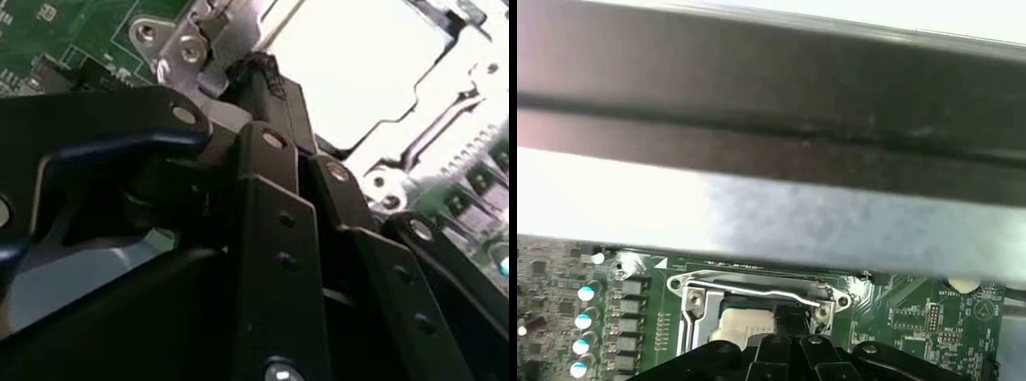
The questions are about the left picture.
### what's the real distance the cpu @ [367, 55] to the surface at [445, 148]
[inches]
1.7 inches.

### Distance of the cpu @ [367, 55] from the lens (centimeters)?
16.2 centimeters.

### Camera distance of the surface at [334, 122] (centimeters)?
17.3 centimeters.

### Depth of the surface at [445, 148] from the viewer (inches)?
7.3 inches.

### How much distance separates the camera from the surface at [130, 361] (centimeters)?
7.0 centimeters.

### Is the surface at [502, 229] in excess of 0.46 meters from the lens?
No.

